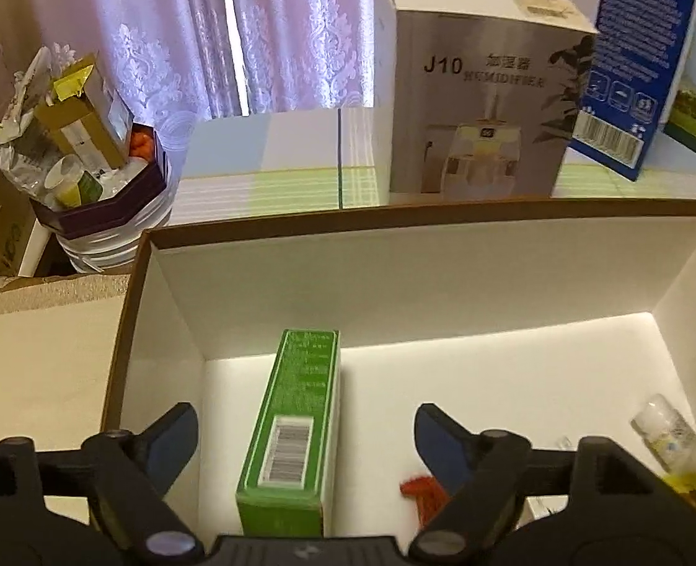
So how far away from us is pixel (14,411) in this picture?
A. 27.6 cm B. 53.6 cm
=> B
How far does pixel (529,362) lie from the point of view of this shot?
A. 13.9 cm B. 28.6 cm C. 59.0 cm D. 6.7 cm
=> B
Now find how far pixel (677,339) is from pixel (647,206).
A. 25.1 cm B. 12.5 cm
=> B
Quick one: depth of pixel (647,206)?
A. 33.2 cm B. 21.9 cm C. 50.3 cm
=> B
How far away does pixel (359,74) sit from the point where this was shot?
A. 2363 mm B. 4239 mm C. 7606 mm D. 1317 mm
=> D
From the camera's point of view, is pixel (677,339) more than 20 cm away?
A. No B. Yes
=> B
